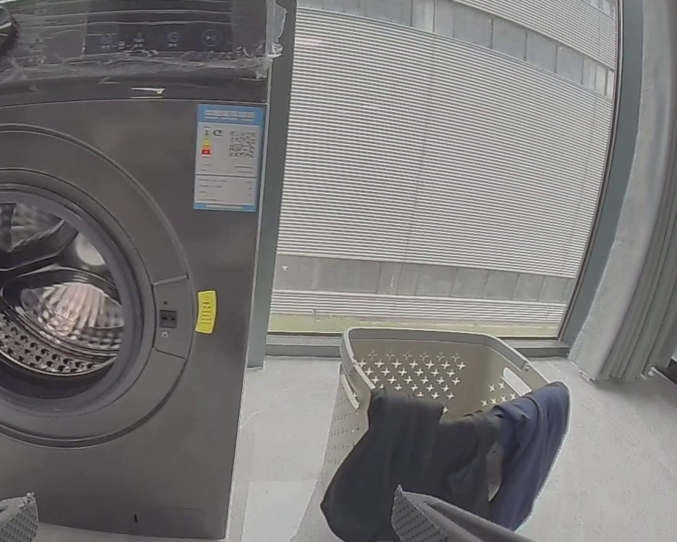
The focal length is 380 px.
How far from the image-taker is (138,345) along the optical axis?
0.416 m

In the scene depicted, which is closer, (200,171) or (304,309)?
(200,171)

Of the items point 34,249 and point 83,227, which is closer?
point 83,227

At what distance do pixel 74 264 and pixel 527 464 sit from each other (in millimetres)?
850

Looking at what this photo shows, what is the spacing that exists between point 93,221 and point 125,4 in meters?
0.232

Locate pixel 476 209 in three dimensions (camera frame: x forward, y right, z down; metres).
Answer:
(1.443, 0.508, -0.224)

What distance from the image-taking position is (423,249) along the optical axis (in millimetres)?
1422

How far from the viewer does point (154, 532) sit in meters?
0.526

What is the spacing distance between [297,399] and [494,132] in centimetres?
113.0

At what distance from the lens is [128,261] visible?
0.388 m

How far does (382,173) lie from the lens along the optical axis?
1.286m

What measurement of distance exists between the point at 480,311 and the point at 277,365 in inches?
34.25

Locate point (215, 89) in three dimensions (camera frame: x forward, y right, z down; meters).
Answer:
(0.352, -0.111, -0.183)

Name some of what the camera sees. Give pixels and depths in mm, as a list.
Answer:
- perforated metal drum (39, 297): 539 mm

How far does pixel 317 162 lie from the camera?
3.952ft

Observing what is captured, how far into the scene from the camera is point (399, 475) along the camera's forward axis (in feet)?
1.711

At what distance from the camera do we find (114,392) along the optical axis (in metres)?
0.424
